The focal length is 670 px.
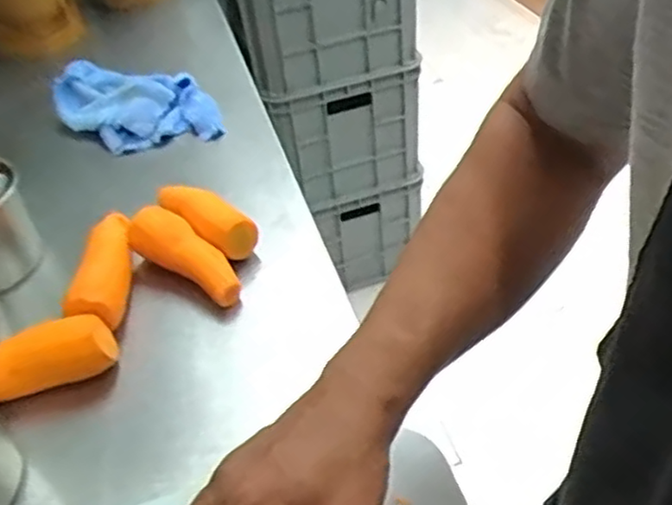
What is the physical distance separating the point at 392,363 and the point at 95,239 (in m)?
0.338

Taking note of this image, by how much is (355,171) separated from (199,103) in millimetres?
681

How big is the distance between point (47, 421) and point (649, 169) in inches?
17.42

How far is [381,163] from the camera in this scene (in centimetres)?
146.2

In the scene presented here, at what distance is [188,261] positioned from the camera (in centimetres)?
56.9

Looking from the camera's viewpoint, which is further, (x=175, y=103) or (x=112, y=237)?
(x=175, y=103)

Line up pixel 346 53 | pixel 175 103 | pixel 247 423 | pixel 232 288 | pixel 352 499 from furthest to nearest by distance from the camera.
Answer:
pixel 346 53
pixel 175 103
pixel 232 288
pixel 247 423
pixel 352 499

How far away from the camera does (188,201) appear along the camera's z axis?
625 mm

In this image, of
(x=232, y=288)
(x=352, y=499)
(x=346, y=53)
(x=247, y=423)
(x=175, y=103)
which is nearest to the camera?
(x=352, y=499)

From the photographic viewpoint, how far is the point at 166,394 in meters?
0.503

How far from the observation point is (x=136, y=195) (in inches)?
32.70

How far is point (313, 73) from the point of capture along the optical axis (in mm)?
1255

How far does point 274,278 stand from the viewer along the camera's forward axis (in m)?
0.602

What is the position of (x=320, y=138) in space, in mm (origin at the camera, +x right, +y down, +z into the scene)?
(-31, -233, 1367)

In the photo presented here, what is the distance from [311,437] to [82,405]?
0.860 feet

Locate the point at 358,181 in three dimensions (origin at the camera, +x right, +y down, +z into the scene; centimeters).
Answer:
(5.0, -15.6, 146.2)

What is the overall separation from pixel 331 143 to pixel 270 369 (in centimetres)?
91.4

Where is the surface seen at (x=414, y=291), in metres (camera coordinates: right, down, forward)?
(0.043, 0.022, 0.366)

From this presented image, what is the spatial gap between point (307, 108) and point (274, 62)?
106mm

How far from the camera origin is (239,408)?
49.6 cm

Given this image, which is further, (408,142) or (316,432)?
(408,142)

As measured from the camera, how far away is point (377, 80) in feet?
4.399

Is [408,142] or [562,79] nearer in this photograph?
[562,79]
